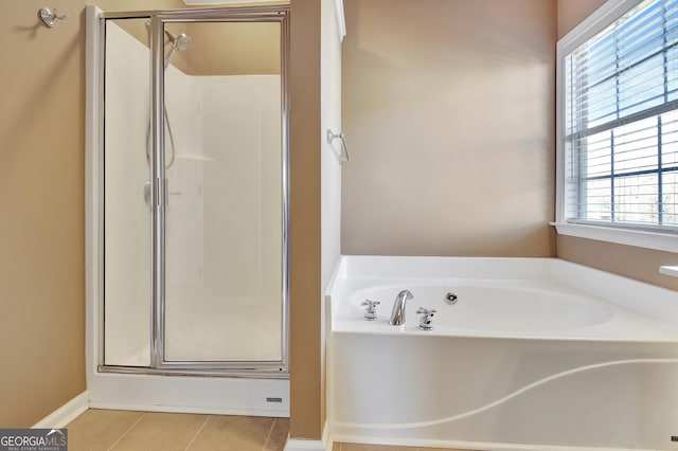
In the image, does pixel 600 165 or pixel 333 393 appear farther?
pixel 600 165

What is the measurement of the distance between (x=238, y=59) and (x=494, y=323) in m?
2.14

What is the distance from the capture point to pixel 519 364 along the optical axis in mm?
1520

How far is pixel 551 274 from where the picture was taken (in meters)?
2.51

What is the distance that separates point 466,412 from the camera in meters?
1.56

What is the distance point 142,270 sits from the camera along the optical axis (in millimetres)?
2008

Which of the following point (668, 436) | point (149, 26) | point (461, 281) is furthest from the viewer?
point (461, 281)

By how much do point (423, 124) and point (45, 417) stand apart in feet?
8.43

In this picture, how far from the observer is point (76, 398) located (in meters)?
1.83

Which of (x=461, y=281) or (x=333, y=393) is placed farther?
(x=461, y=281)

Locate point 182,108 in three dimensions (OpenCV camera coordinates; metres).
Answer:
(-0.83, -0.62, 2.04)

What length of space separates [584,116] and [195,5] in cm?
285

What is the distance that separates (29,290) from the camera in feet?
5.24

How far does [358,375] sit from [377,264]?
1096 millimetres

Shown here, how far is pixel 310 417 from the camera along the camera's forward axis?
1.50 meters

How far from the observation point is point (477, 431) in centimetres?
156

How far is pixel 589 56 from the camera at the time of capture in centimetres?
225

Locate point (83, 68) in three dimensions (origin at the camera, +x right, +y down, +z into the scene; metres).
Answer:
(-1.25, -0.77, 1.88)

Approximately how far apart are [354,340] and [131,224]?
4.34ft

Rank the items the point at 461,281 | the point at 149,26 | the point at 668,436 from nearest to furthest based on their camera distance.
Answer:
the point at 668,436 → the point at 149,26 → the point at 461,281

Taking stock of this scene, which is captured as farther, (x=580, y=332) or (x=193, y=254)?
(x=193, y=254)

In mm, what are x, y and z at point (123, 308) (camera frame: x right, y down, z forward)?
(-1131, 436, 2014)

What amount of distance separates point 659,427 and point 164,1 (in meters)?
3.45
